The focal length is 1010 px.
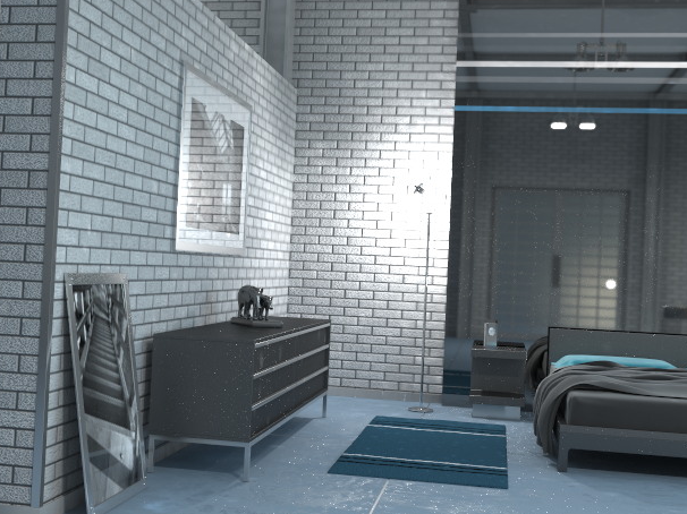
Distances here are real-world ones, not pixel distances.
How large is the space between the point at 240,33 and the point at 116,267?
171 inches

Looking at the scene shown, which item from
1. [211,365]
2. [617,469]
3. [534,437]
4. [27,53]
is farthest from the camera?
[534,437]

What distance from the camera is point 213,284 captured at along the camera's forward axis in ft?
20.0

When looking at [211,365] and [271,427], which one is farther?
[271,427]

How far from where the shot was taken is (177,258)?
5375mm

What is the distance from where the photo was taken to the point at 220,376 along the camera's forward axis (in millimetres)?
4836

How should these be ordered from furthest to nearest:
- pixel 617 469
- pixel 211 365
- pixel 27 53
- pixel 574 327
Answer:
pixel 574 327, pixel 617 469, pixel 211 365, pixel 27 53

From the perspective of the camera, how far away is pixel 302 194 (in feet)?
27.2

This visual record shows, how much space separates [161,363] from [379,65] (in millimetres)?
4101

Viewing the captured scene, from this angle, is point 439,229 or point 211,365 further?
point 439,229

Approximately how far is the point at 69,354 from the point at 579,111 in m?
5.00

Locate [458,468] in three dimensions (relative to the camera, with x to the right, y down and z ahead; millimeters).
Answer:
(608, 1123, 5398)

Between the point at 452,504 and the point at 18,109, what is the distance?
2560mm

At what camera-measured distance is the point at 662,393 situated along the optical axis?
5688 mm

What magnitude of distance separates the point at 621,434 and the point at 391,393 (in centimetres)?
292

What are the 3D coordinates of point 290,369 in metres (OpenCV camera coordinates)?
(-0.31, 0.65, 5.82)

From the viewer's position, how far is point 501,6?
7.92 m

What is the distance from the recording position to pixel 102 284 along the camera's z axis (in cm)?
433

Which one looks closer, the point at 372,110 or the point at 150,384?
the point at 150,384

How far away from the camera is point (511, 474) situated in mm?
5359

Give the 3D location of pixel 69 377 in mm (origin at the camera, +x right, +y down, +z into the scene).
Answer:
(-1118, 493, 4062)

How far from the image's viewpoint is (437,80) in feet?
26.7

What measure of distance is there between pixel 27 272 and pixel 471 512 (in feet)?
7.11
